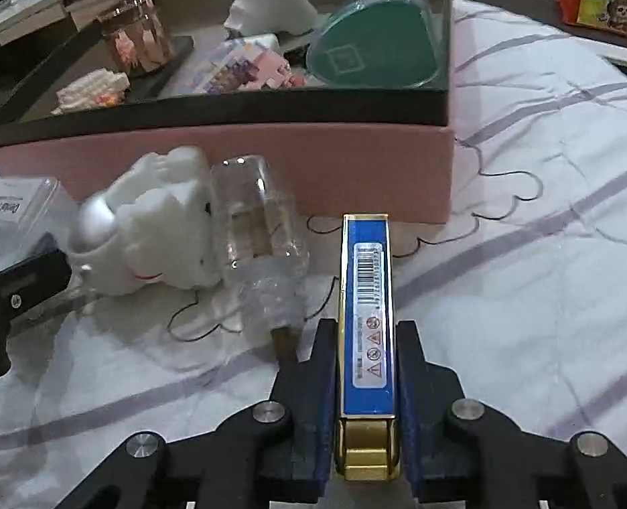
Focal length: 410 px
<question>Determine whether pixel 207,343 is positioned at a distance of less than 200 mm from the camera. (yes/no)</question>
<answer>yes</answer>
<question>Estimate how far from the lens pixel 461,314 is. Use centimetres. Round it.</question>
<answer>13 cm</answer>
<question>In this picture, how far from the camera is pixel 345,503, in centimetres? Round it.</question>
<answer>10 cm</answer>
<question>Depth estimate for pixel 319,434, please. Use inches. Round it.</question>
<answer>3 in</answer>
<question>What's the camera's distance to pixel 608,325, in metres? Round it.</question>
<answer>0.11 m</answer>
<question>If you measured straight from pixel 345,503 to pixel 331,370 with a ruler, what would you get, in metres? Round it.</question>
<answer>0.05 m</answer>
